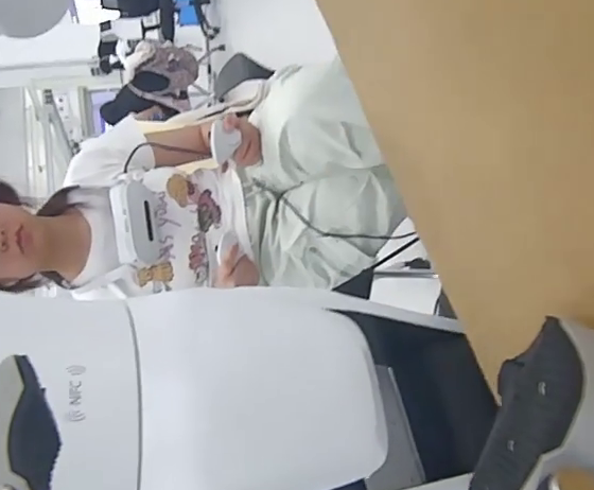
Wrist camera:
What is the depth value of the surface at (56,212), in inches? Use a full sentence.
The depth of the surface at (56,212) is 37.5 in.
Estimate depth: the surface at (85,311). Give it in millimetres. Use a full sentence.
The surface at (85,311) sits 357 mm from the camera.
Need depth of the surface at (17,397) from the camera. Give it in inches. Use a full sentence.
Seen from the camera, the surface at (17,397) lies at a depth of 3.8 in.
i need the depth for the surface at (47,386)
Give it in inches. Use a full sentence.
Looking through the camera, the surface at (47,386) is about 11.9 in away.
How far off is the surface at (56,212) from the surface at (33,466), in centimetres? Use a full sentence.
Measured point to point, the surface at (33,466) and the surface at (56,212) are 95.9 cm apart.
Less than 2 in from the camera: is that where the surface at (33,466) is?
No
